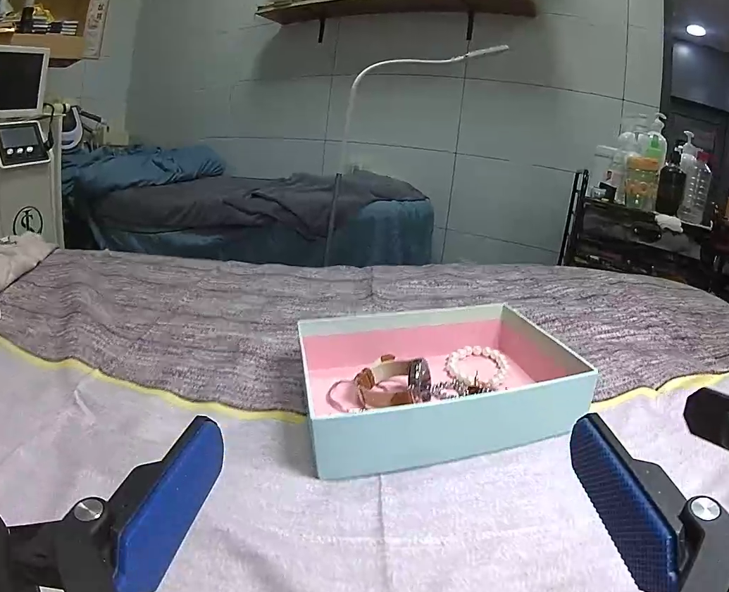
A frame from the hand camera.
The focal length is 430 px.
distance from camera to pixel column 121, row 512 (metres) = 0.07
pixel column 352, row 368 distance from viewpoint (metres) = 0.38
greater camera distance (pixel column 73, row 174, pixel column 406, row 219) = pixel column 73, row 174
